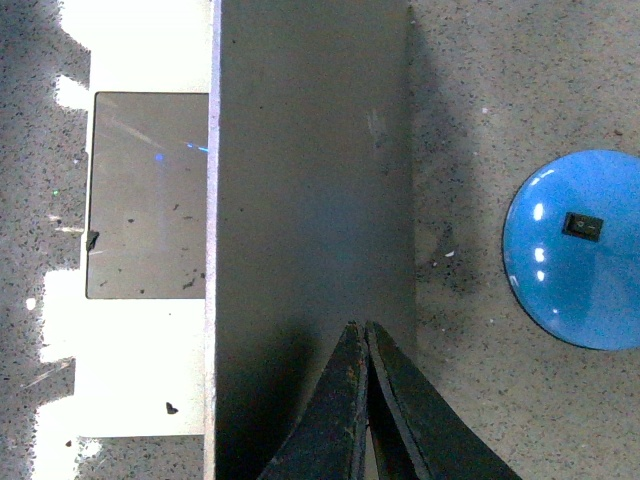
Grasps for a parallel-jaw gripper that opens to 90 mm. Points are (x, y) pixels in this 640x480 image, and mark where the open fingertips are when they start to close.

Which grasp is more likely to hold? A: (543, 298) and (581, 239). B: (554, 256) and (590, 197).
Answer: B

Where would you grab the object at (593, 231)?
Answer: [[566, 254], [581, 201]]

